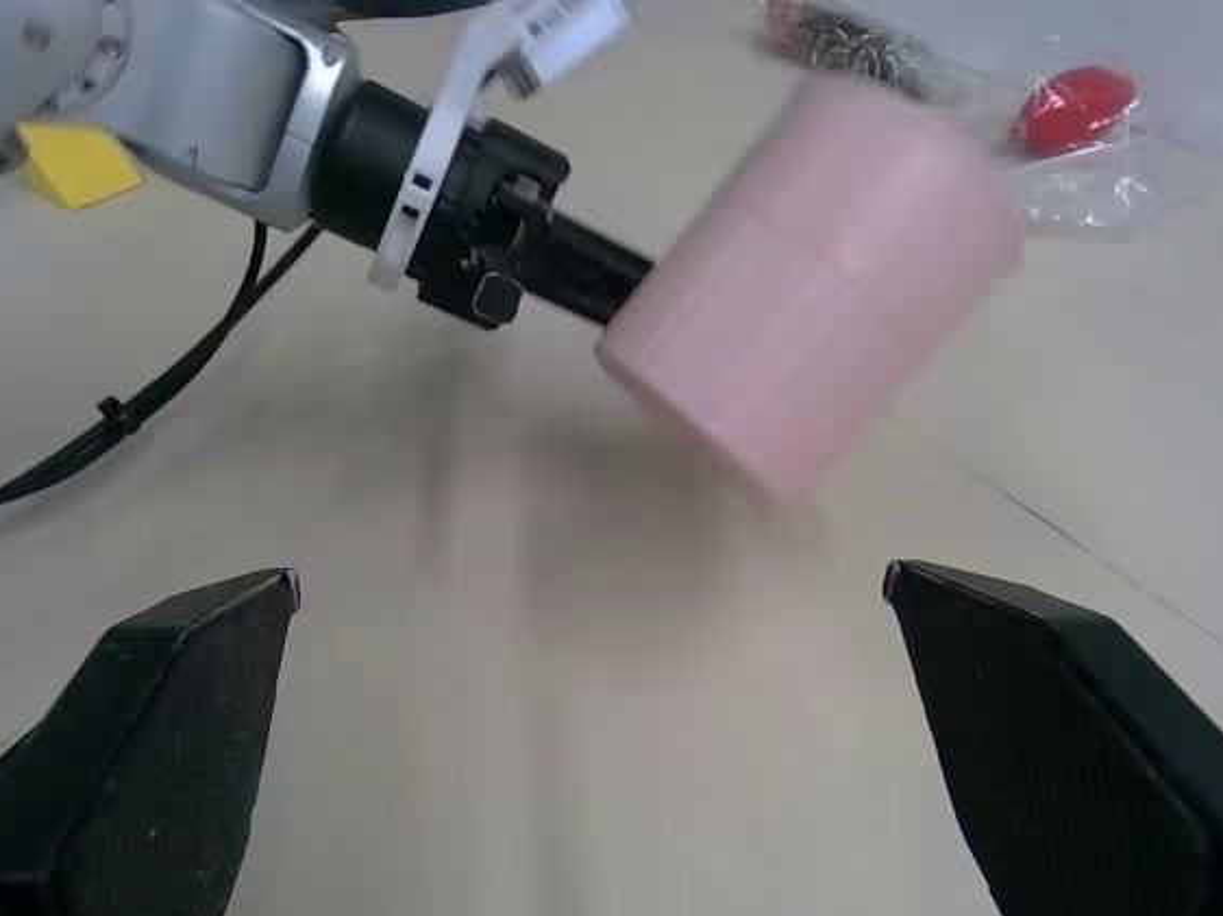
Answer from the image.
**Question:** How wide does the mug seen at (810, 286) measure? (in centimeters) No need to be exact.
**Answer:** 9 cm

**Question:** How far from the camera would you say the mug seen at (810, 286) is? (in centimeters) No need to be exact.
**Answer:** 21 cm

